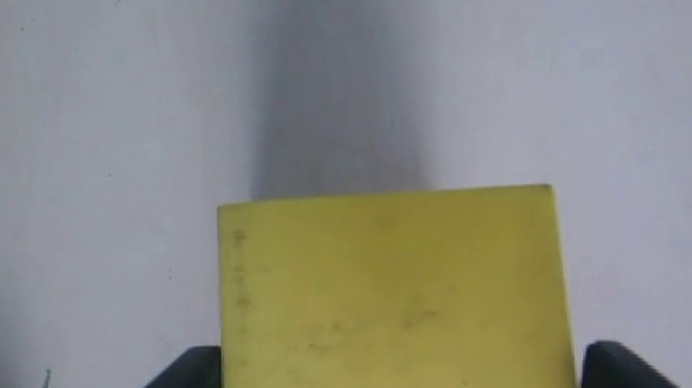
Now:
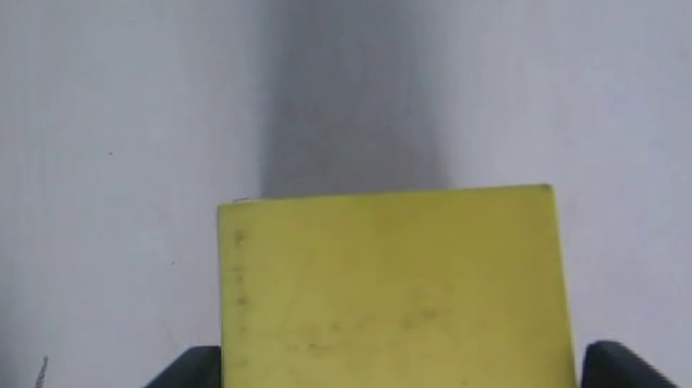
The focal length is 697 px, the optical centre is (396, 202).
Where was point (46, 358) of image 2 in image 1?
[48, 369]
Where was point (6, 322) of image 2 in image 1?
[10, 335]
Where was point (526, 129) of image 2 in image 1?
[506, 136]
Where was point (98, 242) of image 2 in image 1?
[97, 256]
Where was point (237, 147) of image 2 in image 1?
[229, 162]
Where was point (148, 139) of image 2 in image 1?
[144, 156]
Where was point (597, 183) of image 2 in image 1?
[576, 185]
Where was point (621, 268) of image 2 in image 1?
[602, 266]
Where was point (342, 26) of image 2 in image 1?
[327, 44]
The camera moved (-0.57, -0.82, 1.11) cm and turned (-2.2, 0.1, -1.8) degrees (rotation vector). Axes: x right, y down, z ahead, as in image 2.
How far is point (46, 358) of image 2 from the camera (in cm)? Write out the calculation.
Same point in image 1: (48, 369)
Lens distortion: small
Without the rotation = (48, 369) rotated by (2.2, -0.1, 1.8) degrees = (45, 330)
Parallax in y = 330 − 358 = -28 px
Pixels from centre = 330 − 202 = 128 px
Depth = (focal length × move down − pixels from centre × move ahead) / parallax = (697 × (-0.82) − 128 × 1.11) / (-28) = (-571.54 − 142.08) / (-28) = -713.62 / (-28) = 25.5 cm
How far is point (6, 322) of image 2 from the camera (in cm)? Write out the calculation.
Same point in image 1: (10, 335)
Lens distortion: small
Without the rotation = (10, 335) rotated by (2.2, -0.1, 1.8) degrees = (7, 295)
Parallax in y = 295 − 322 = -27 px
Pixels from centre = 295 − 202 = 93 px
Depth = (focal length × move down − pixels from centre × move ahead) / parallax = (697 × (-0.82) − 93 × 1.11) / (-27) = (-571.54 − 103.23) / (-27) = -674.77 / (-27) = 25.0 cm
